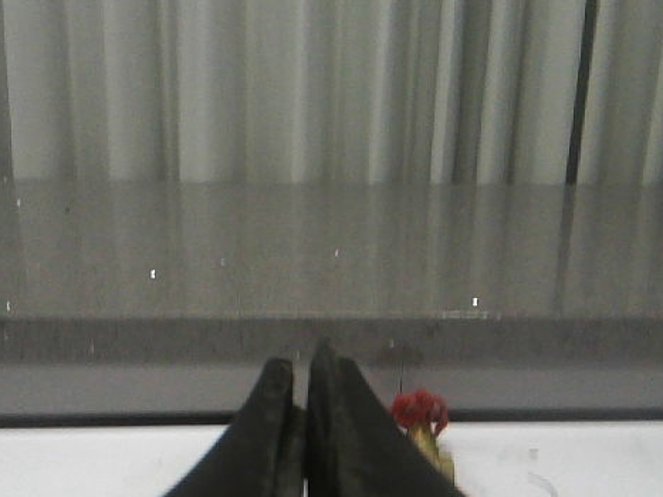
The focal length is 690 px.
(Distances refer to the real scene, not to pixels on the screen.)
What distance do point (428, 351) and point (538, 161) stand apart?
2.240ft

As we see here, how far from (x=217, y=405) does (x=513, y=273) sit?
0.313 metres

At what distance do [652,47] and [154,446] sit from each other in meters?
1.024

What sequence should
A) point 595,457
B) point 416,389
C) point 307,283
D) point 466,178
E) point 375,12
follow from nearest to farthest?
point 595,457 < point 416,389 < point 307,283 < point 375,12 < point 466,178

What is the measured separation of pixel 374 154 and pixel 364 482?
100.1 cm

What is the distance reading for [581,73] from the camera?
1151mm

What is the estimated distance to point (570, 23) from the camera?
1.115 metres

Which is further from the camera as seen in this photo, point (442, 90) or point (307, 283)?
point (442, 90)

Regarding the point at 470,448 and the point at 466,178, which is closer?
the point at 470,448

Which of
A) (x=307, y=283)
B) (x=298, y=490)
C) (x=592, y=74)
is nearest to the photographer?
(x=298, y=490)

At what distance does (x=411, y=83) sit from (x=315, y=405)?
963 millimetres

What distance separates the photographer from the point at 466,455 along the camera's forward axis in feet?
1.805

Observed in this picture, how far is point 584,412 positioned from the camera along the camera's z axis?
24.11 inches

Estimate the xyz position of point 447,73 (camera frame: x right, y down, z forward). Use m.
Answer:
(0.168, -0.253, 1.012)

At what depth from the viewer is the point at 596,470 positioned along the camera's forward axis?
0.532 meters

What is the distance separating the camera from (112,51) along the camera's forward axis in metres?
1.021

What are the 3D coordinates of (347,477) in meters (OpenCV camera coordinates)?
(0.002, 0.027, 0.081)

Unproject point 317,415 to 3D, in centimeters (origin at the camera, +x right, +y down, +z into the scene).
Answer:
(-0.2, 2.7, 11.4)

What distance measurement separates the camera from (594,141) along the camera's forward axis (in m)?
1.198

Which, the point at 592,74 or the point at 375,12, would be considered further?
the point at 592,74

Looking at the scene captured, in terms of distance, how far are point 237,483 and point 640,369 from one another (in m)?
0.598

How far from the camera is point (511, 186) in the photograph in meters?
1.140

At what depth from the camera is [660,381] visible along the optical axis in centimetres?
61.1
